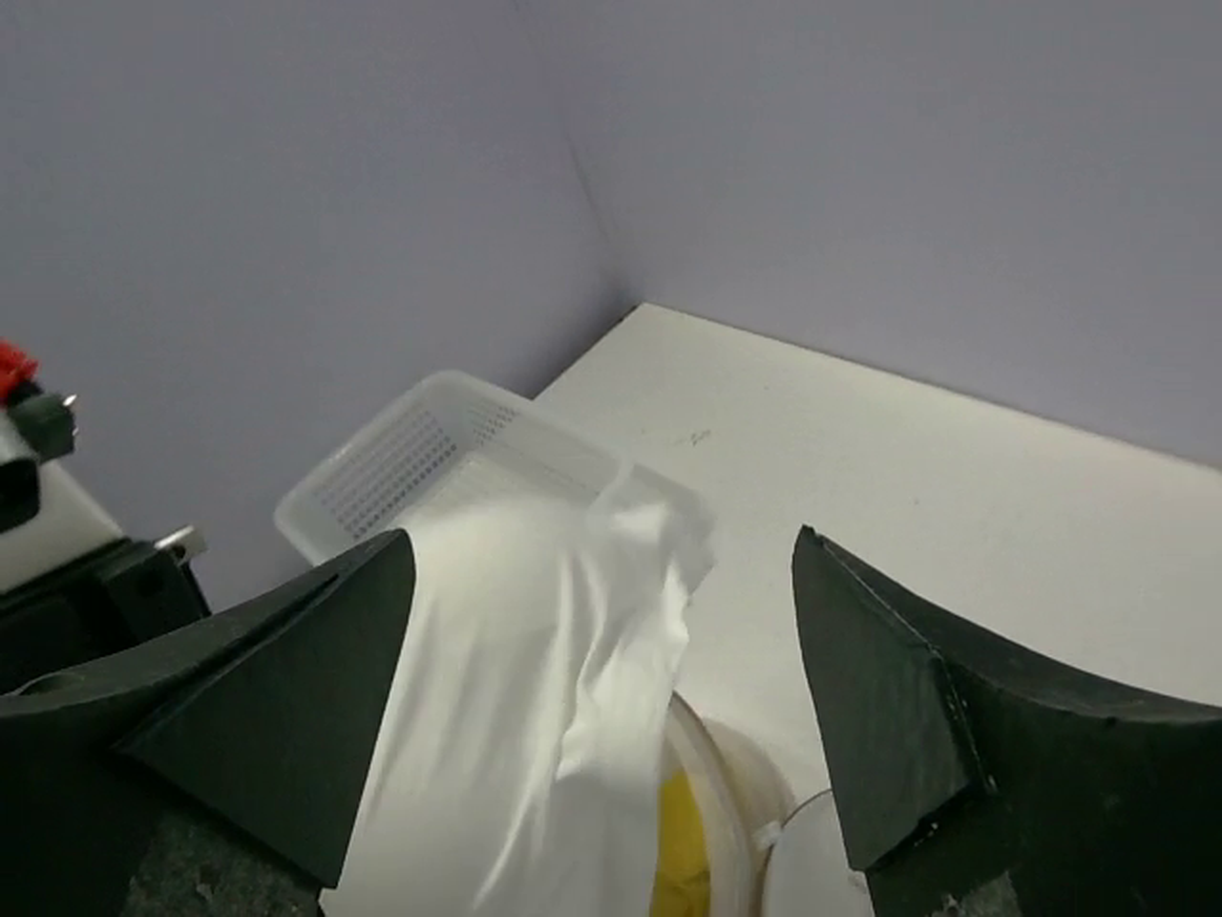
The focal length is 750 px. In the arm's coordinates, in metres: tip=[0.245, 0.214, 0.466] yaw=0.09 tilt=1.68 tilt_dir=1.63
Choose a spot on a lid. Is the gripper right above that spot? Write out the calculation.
Lid: pixel (808, 879)
Where the gripper would land: below the picture
Gap right in the picture ≈ -0.016 m
Gap up in the picture ≈ 0.054 m
Picture right, in the arm's axes = (cos(yaw), sin(yaw)) = (cos(0.09), sin(0.09)) = (0.996, 0.090)
Picture up, in the arm's axes = (-sin(yaw), cos(yaw)) = (-0.090, 0.996)
Move = gap right · picture right + gap up · picture up = -0.016 · (0.996, 0.090) + 0.054 · (-0.090, 0.996) = (-0.021, 0.052) m
New position = tip + move = (0.245, 0.214) + (-0.021, 0.052) = (0.224, 0.266) m
Length of the move = √((-0.021)² + 0.052²) = 0.056 m
Lined up (within 0.02 m)? 0.056 ≥ 0.02, so no
